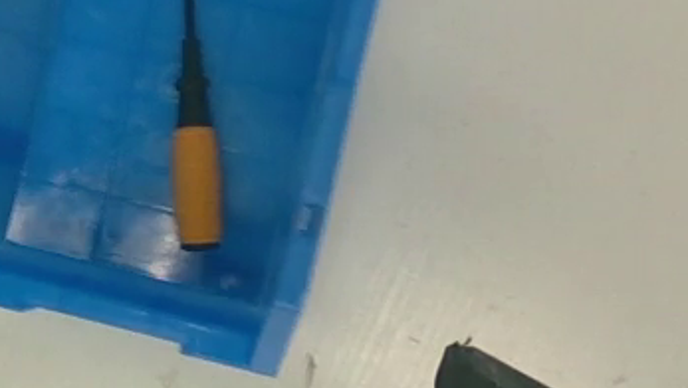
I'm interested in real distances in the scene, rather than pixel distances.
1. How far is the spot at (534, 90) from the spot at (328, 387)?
16.5 centimeters.
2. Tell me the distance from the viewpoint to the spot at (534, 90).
41.0 centimeters.
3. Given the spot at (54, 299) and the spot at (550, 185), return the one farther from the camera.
The spot at (550, 185).
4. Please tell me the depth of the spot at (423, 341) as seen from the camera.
40.5 centimeters.
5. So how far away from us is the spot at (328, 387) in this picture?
40.0 centimeters.
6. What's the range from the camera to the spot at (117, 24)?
39.3 centimeters.
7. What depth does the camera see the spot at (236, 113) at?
39.7 centimeters.
